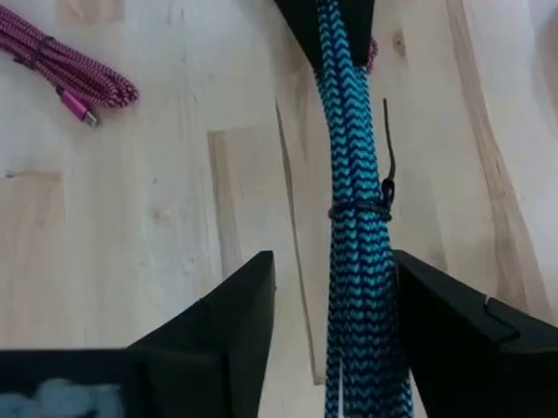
Q: Give the depth of pixel column 405, row 36 relative to the camera. In mm, please.
A: Approx. 238 mm.
Q: Which is nearer in depth, pixel column 47, row 347 or pixel column 27, row 388?
A: Pixel column 27, row 388.
Q: Camera-to-pixel column 290, row 139 range, in mm?
A: Approx. 230 mm.
Q: I'm checking: pixel column 93, row 273 further than 470 mm from the camera?
A: Nope.
